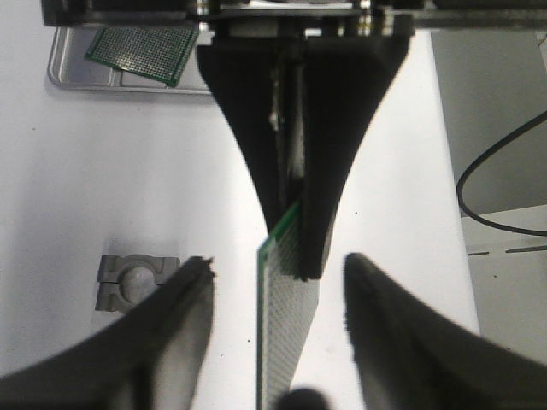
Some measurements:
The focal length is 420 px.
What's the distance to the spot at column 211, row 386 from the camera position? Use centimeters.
Roughly 27.5 cm
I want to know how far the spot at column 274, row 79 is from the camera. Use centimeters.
Roughly 9.6 cm
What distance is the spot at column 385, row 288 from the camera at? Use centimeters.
Roughly 10.5 cm
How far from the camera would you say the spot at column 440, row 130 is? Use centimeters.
Roughly 34.7 cm
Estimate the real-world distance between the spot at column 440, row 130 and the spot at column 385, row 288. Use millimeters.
Roughly 275 mm
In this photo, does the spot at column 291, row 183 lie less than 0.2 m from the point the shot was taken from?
Yes
